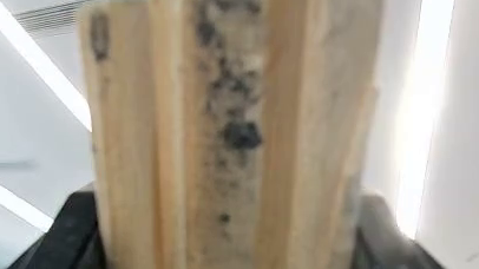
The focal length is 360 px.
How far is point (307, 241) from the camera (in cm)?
6.5
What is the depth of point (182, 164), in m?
0.06
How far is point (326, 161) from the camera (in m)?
0.06
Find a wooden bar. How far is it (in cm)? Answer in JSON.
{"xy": [230, 92], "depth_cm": 5.8}
